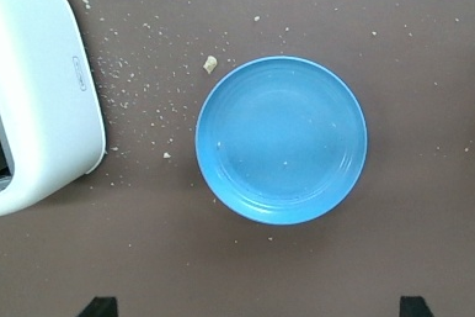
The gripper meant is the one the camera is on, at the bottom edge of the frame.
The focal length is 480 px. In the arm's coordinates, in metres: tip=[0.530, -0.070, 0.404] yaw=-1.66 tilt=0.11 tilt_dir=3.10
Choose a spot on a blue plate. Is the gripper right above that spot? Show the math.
Blue plate: at (282, 126)
Where the gripper would land: (280, 111)
Error right in the image ≈ 0.003 m
Error up in the image ≈ -0.018 m
Image right, in the arm's axes = (cos(yaw), sin(yaw)) = (cos(-1.66), sin(-1.66)) = (-0.089, -0.996)
Image up, in the arm's axes = (-sin(yaw), cos(yaw)) = (0.996, -0.089)
Move = error right * image right + error up * image up = 0.003 * (-0.089, -0.996) + (-0.018) * (0.996, -0.089) = (-0.018, -0.001) m
Target = tip + move = (0.530, -0.070) + (-0.018, -0.001) = (0.512, -0.071) m
Length of the move = sqrt((-0.018)^2 + (-0.001)^2) = 0.018 m
Lined up (within 0.02 m)? 0.018 < 0.02, so yes
